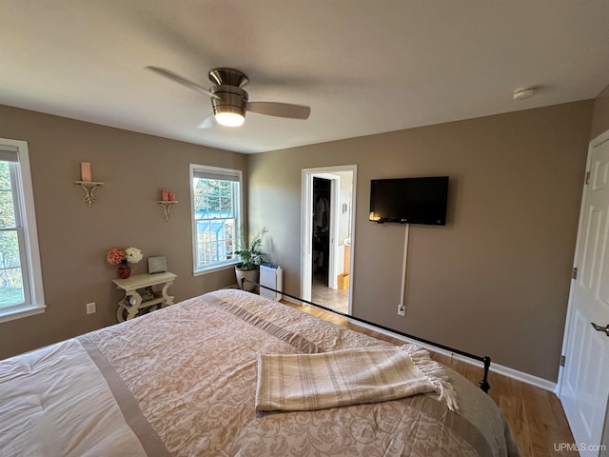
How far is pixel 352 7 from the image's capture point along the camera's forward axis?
102 centimetres

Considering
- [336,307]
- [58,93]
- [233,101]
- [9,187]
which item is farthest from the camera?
[336,307]

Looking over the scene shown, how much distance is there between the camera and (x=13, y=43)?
4.16 ft

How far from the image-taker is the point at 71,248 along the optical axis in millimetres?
2527

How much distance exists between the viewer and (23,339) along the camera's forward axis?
230cm

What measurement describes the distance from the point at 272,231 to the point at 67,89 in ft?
8.97

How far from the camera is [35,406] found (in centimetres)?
103

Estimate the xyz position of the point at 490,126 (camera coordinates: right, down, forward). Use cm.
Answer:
(165, -91, 218)

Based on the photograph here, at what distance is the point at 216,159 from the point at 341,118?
7.23 ft

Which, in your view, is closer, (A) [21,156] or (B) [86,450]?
(B) [86,450]

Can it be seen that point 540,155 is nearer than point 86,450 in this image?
No

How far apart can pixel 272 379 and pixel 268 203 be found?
3.04 metres

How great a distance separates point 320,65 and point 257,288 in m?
3.28

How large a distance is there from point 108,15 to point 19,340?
2.93 metres

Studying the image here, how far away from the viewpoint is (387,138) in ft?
9.00

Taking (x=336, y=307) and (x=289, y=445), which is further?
(x=336, y=307)

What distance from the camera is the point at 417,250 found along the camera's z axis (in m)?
2.63

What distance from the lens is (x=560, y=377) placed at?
6.53 ft

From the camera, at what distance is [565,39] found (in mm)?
1179

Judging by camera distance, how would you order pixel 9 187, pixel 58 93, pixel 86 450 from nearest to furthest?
pixel 86 450 → pixel 58 93 → pixel 9 187

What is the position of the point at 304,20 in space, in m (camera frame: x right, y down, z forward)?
(0.00, -0.94, 1.10)

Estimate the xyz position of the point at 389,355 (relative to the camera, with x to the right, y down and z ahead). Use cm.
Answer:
(47, 70, 134)

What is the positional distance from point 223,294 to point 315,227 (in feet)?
9.69
